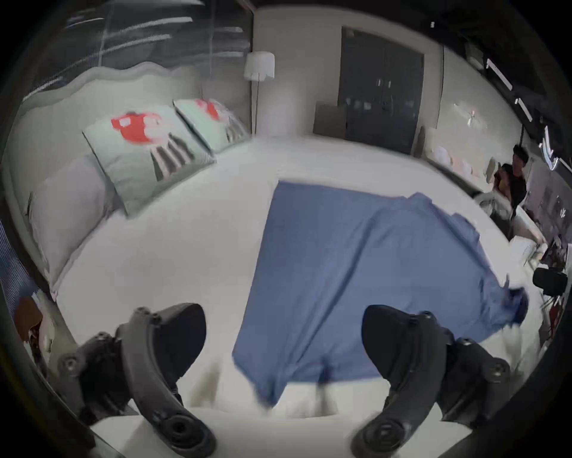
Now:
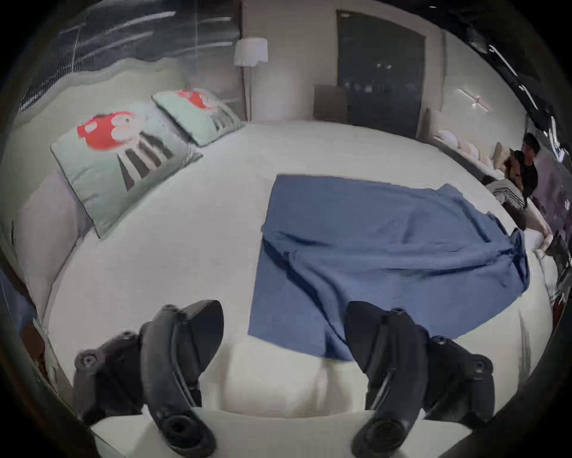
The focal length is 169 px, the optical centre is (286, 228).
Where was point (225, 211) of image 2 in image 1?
[242, 200]
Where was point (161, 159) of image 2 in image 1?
[185, 159]
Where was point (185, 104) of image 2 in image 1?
[202, 113]
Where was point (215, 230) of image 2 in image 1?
[234, 210]
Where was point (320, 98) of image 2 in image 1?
[320, 116]
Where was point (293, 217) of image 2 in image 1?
[292, 205]
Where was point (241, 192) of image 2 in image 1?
[253, 188]
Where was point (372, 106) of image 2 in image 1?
[369, 123]
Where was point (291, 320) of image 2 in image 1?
[289, 261]
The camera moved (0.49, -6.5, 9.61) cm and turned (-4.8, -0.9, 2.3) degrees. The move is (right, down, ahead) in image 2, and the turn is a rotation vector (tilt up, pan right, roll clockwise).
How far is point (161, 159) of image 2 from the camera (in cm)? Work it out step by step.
Same point in image 1: (185, 159)
Lens distortion: too large to triangulate
Estimated depth ~ 35.2 cm
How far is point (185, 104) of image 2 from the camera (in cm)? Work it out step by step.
Same point in image 1: (202, 113)
Lens distortion: too large to triangulate
Estimated depth ~ 54.4 cm
